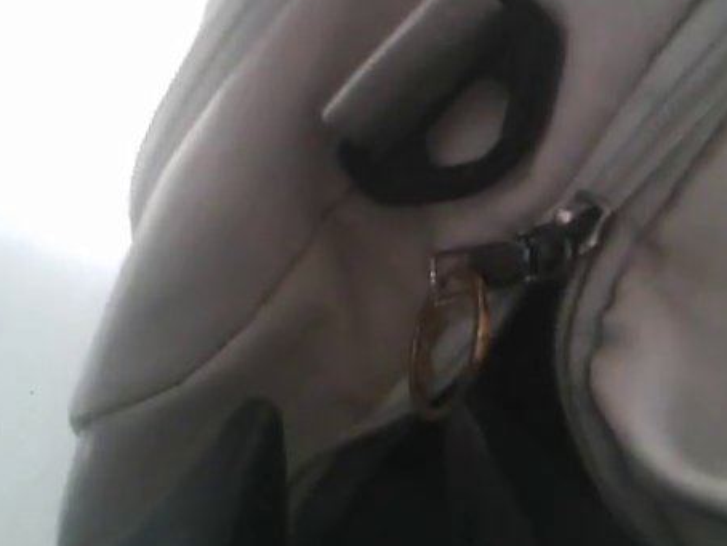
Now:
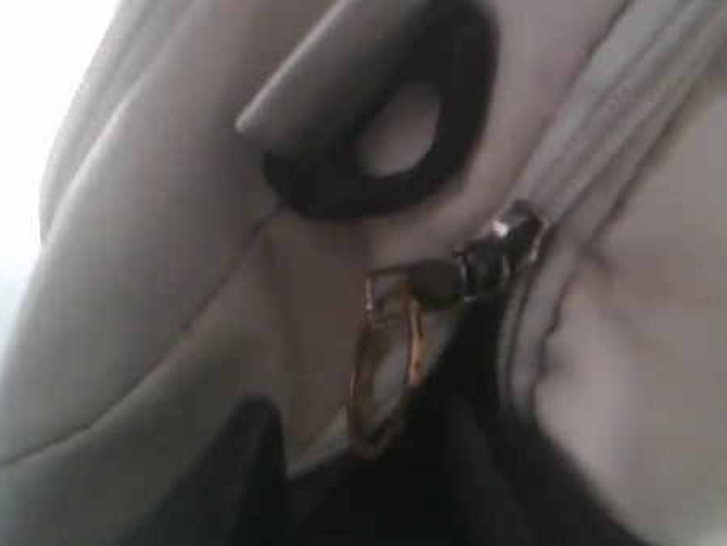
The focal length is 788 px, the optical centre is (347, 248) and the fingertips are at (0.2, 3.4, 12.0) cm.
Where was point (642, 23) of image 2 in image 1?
[701, 34]
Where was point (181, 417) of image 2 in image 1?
[258, 379]
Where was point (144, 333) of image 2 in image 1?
[230, 302]
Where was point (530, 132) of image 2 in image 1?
[593, 128]
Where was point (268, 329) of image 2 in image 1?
[336, 302]
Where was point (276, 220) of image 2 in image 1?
[346, 203]
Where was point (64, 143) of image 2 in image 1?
[159, 128]
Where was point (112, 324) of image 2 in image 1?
[203, 292]
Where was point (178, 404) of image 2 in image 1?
[257, 367]
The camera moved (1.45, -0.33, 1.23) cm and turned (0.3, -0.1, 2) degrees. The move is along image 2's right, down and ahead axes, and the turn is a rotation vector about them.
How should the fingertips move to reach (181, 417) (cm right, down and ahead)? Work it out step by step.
In image 1: (258, 379)
Lens distortion: small
With the camera's turn undone = (258, 379) rotated by (-0.3, 0.1, -2) degrees = (264, 386)
Shift in x = 264 - 181 = 83 px
Pixels from centre = 264 - 347 = -83 px
Depth = (focal length × move right - pixels from centre × move ahead) / shift = (788 × 1.45 - (-83) × 1.23) / 83 = (1142.6 - (-102.09)) / 83 = 1244.69 / 83 = 15.0 cm
Right of the camera = (x - centre x) × depth / focal length = (181 - 347) × 15.0 / 788 = -3.2 cm
Down from the camera = (y - centre y) × depth / focal length = (417 - 248) × 15.0 / 788 = 3.2 cm
From the fingertips = (right, down, depth) - fingertips = (-3.2, 3.2, 15.0) - (0.2, 3.4, 12.0) = (-3.4, -0.2, 3.0) cm
Would closing now pinch that exact spot? no
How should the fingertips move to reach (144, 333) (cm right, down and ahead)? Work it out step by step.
In image 1: (230, 302)
Lens distortion: small
With the camera's turn undone = (230, 302) rotated by (-0.3, 0.1, -2) degrees = (233, 310)
Shift in x = 233 - 144 = 89 px
Pixels from centre = 233 - 347 = -114 px
Depth = (focal length × move right - pixels from centre × move ahead) / shift = (788 × 1.45 - (-114) × 1.23) / 89 = (1142.6 - (-140.22)) / 89 = 1282.82 / 89 = 14.4 cm
Right of the camera = (x - centre x) × depth / focal length = (144 - 347) × 14.4 / 788 = -3.7 cm
Down from the camera = (y - centre y) × depth / focal length = (333 - 248) × 14.4 / 788 = 1.6 cm
From the fingertips = (right, down, depth) - fingertips = (-3.7, 1.6, 14.4) - (0.2, 3.4, 12.0) = (-3.9, -1.8, 2.4) cm
Would closing now pinch that exact spot? no
